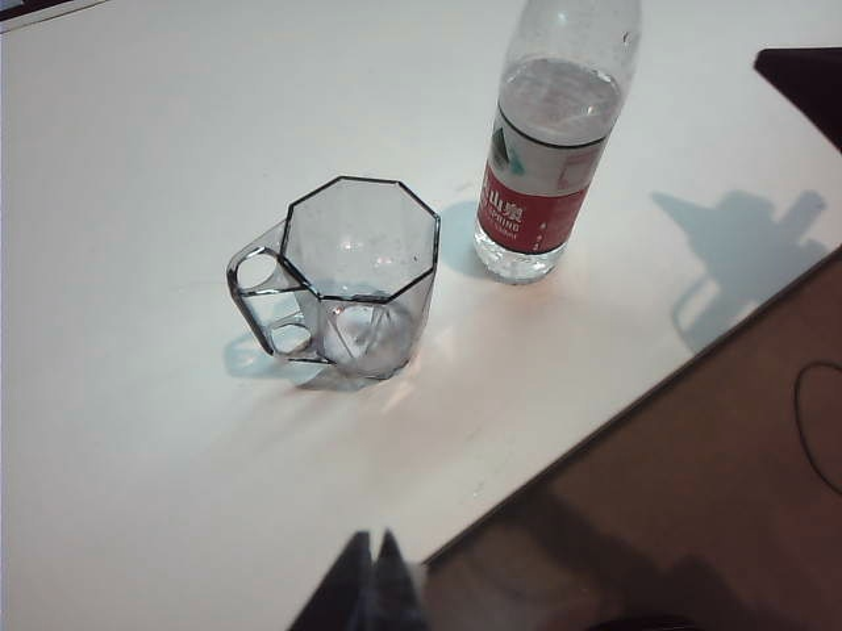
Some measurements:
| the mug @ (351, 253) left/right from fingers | Left 4.1 cm |
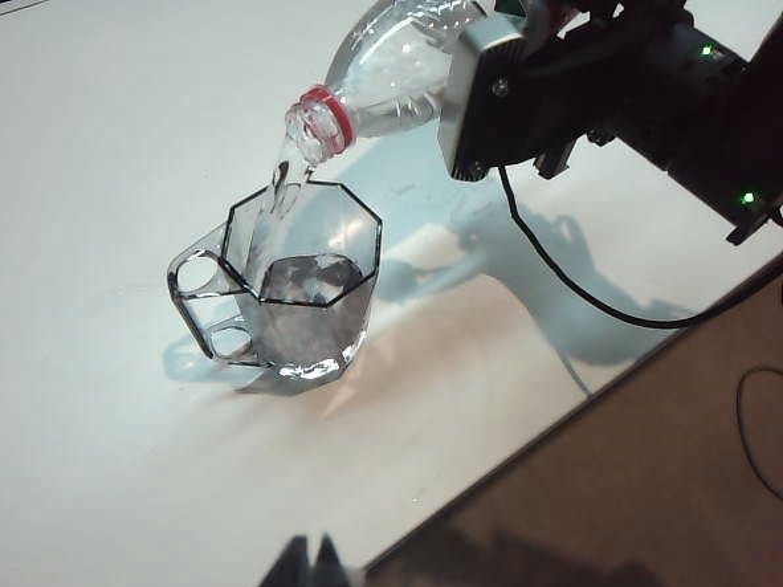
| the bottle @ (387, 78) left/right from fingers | Right 1.5 cm |
